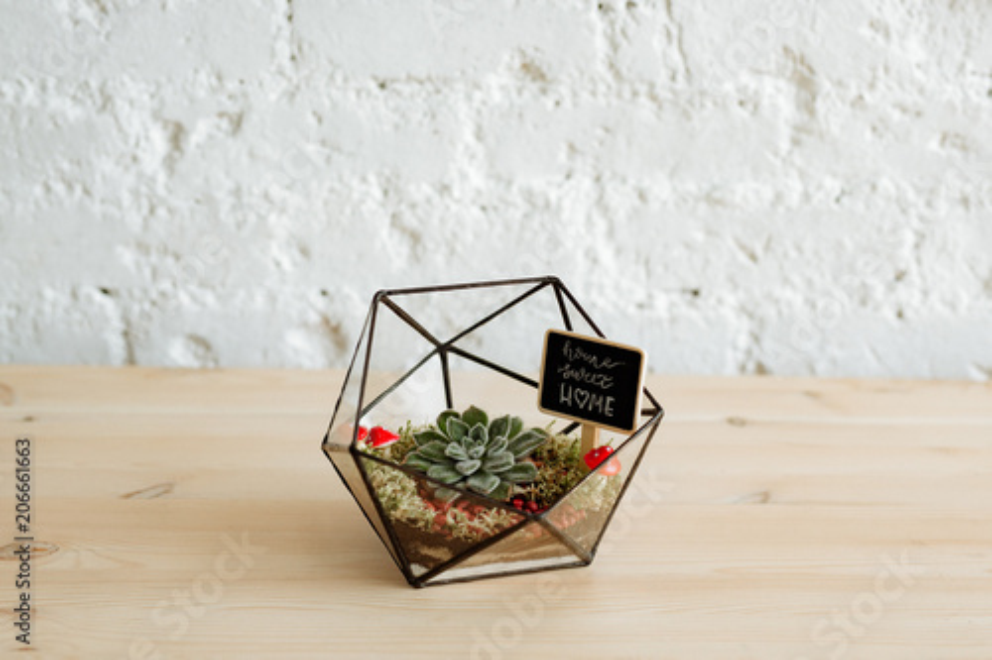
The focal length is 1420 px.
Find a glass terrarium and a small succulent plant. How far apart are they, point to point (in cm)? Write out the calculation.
Glass terrarium: pixel (473, 433), depth ~ 81.1 cm
Small succulent plant: pixel (477, 452), depth ~ 79.2 cm
Gap across the image ~ 1.0 cm
Depth gap = 81.1 - 79.2 = 1.9 cm
Distance = sqrt(gap across the image**2 + depth gap**2) = sqrt(1.0**2 + 1.9**2) = 2.1 cm
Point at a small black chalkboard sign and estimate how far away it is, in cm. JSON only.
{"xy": [592, 381], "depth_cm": 80.2}
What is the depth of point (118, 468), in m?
0.950
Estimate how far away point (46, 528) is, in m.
0.863
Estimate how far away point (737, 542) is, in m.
0.872
